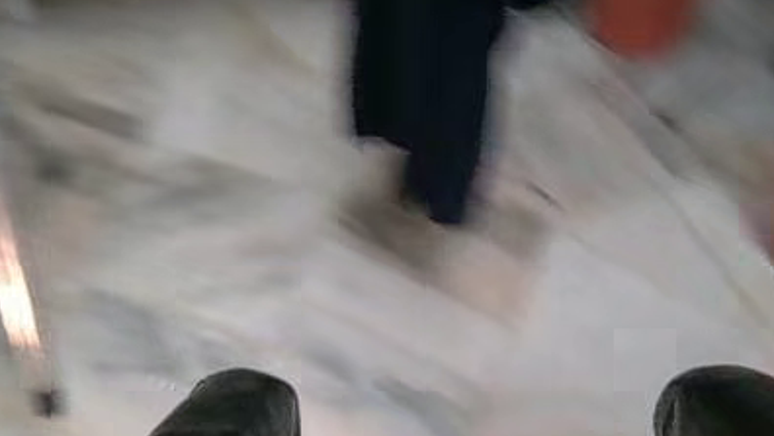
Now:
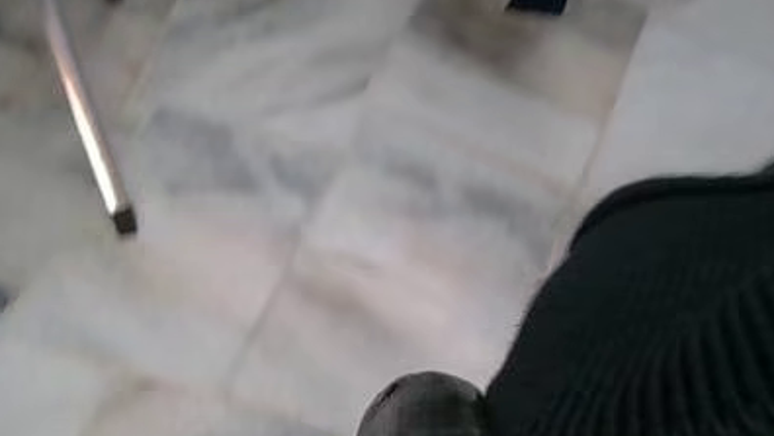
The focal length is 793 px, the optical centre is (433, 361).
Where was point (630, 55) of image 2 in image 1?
[536, 266]
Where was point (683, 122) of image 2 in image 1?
[581, 329]
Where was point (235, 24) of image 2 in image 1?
[172, 212]
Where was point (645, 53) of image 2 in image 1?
[549, 264]
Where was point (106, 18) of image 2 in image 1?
[43, 196]
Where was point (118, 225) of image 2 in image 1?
[46, 404]
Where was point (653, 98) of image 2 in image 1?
[556, 305]
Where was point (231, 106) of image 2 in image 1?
[163, 291]
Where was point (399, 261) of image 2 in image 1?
out of view
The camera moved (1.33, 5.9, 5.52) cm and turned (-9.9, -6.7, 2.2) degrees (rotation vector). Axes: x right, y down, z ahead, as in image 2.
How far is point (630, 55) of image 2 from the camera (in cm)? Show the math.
Match in image 1: (536, 266)
Lens distortion: small
With the camera's turn undone = (536, 266) rotated by (9.9, 6.7, -2.2) degrees = (631, 113)
Disparity in y = 113 - 55 = 58 px
Pixels from centre = 113 - 361 = -248 px
Depth = (focal length * move down - pixels from centre * move ahead) / disparity = (793 * 5.9 - (-248) * 5.52) / 58 = (4678.7 - (-1368.96)) / 58 = 6047.66 / 58 = 104.3 cm
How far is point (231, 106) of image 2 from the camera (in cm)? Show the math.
Match in image 1: (163, 291)
Lens distortion: small
With the camera's turn undone = (163, 291) rotated by (9.9, 6.7, -2.2) degrees = (252, 163)
Disparity in y = 163 - 106 = 57 px
Pixels from centre = 163 - 361 = -198 px
Depth = (focal length * move down - pixels from centre * move ahead) / disparity = (793 * 5.9 - (-198) * 5.52) / 57 = (4678.7 - (-1092.96)) / 57 = 5771.66 / 57 = 101.3 cm
